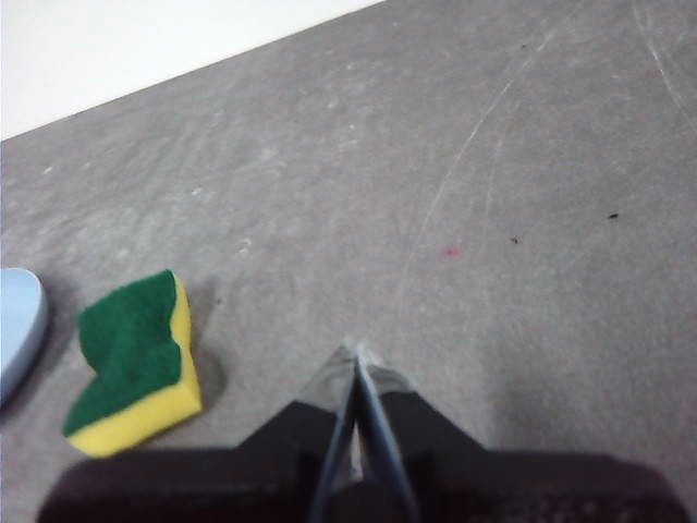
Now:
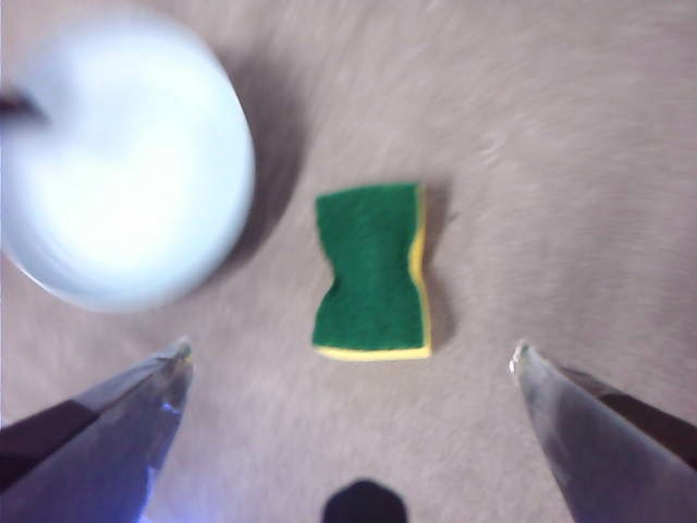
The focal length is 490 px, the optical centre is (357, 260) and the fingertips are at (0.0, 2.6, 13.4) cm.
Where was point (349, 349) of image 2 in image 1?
[101, 416]
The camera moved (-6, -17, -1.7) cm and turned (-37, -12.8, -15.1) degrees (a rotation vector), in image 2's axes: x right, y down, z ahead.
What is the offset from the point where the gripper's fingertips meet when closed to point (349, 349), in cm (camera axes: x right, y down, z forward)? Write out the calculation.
In image 1: (101, 416)
Lens distortion: small
With the camera's turn undone = (101, 416) rotated by (37, 12.8, 15.1) degrees = (233, 34)
Shift in y = 34 − 349 = -315 px
Pixels from centre = 34 − 260 = -226 px
Depth = (focal length × move down − pixels from centre × move ahead) / shift = (490 × (-17) − (-226) × (-1.7)) / (-315) = (-8330 − 384.2) / (-315) = -8714.2 / (-315) = 27.7 cm
Right of the camera = (x − centre x) × depth / focal length = (349 − 357) × 27.7 / 490 = -0.5 cm
Down from the camera = (y − centre y) × depth / focal length = (349 − 260) × 27.7 / 490 = 5.0 cm
Offset = (right, down, depth) − fingertips = (-0.5, 5.0, 27.7) − (0.0, 2.6, 13.4) = (-0.5, 2.4, 14.3) cm
Would closing now pinch that exact spot? no
